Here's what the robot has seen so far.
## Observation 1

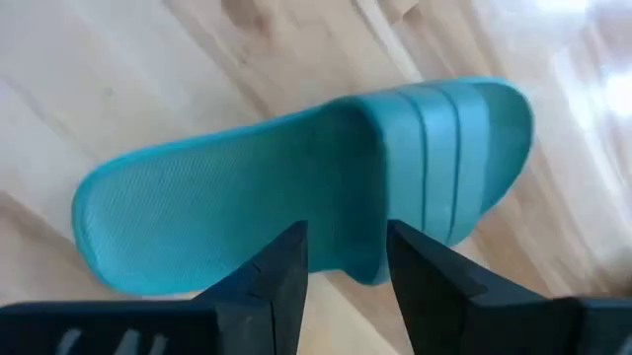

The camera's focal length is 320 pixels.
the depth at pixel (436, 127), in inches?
5.8 in

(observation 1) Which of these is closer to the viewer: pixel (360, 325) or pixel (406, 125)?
Pixel (406, 125)

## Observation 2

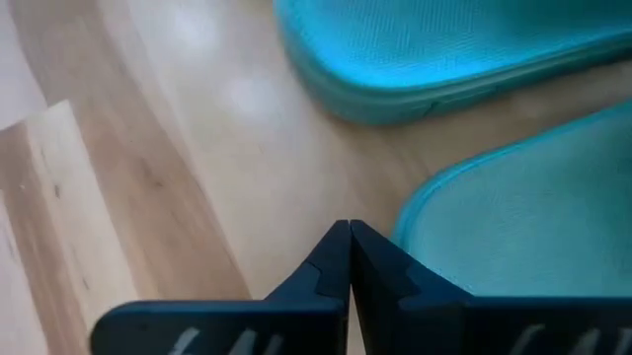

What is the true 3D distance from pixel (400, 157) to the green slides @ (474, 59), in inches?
2.0 in

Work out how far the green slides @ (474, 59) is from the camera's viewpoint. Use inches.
5.1 in

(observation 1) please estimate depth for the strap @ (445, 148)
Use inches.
6.0 in

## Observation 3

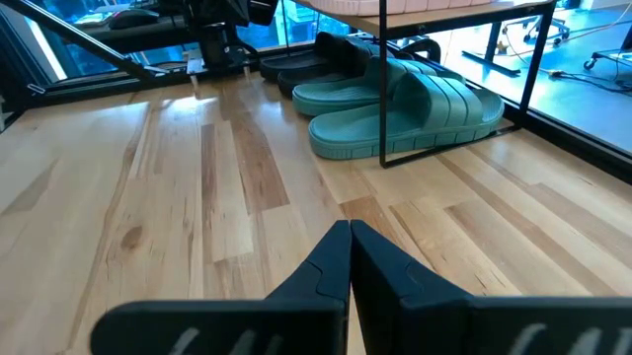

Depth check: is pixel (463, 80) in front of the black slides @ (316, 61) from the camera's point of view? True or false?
True

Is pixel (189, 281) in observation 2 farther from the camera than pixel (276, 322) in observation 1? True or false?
True

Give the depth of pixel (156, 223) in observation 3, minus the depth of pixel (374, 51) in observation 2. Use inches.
7.2 in

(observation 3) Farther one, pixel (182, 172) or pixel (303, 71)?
Pixel (303, 71)

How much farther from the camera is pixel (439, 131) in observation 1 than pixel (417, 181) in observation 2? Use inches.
0.8 in

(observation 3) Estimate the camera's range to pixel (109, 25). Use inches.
24.3 in

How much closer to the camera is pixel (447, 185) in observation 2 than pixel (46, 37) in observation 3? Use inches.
19.6 in

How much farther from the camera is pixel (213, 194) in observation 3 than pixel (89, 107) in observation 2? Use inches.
7.9 in

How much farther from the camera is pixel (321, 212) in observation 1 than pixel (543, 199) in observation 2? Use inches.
2.5 in

